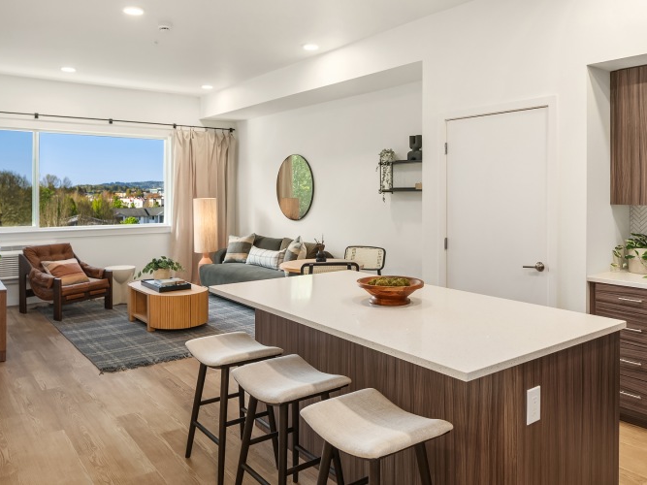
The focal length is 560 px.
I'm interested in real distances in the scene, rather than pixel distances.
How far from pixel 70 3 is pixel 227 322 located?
3.26 m

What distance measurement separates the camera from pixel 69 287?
20.3ft

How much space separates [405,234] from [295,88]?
195cm

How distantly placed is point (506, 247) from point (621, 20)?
1.53 m

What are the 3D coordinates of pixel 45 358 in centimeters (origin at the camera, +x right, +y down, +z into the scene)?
(-232, 97, 478)

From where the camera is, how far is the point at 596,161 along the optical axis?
3406 mm

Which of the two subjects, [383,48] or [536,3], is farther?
[383,48]

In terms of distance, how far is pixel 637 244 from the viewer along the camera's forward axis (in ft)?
11.6

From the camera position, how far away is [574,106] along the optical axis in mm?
3380

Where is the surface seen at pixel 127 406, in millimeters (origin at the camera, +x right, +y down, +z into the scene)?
(-1265, 1064, 3689)

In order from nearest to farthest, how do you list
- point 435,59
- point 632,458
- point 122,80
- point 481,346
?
point 481,346 → point 632,458 → point 435,59 → point 122,80

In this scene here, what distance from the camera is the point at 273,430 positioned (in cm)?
279

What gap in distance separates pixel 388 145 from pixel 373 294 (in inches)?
133

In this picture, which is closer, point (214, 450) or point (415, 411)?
point (415, 411)

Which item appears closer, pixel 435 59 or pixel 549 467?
pixel 549 467

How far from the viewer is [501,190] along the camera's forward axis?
3.83 m

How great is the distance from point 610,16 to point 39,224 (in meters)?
6.70

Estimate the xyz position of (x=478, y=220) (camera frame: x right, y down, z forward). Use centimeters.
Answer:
(111, -16, 399)

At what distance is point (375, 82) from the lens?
209 inches

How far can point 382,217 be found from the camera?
5.83m

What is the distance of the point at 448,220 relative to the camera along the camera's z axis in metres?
4.23

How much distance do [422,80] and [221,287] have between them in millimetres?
2755

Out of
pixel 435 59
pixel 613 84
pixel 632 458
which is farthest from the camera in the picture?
pixel 435 59
